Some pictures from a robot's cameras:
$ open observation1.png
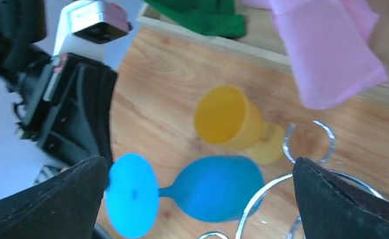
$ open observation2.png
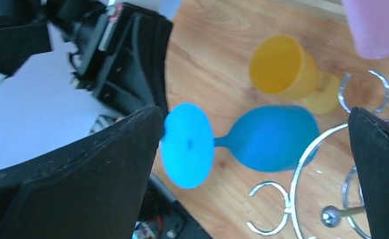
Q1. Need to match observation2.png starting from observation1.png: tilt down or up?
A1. down

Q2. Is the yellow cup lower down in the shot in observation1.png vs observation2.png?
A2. yes

